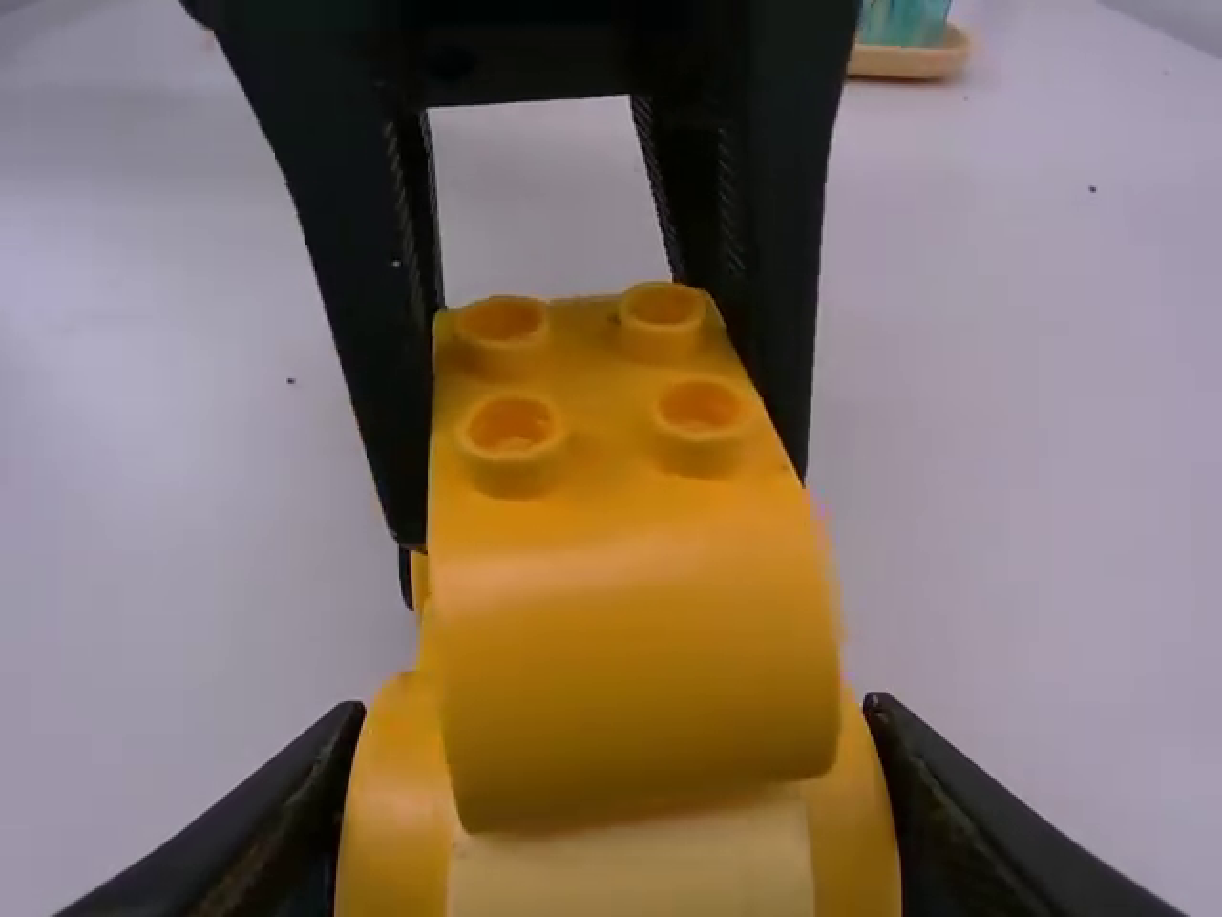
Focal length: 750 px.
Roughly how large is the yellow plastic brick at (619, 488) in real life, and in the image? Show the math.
Real size ~ 5.5 cm
Edge pixels: (601, 299), (651, 799)
Size in pixels = sqrt((651 - 601)**2 + (799 - 299)**2) = 502 px
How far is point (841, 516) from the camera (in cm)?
14.7
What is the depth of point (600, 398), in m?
0.08
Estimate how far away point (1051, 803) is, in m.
0.11
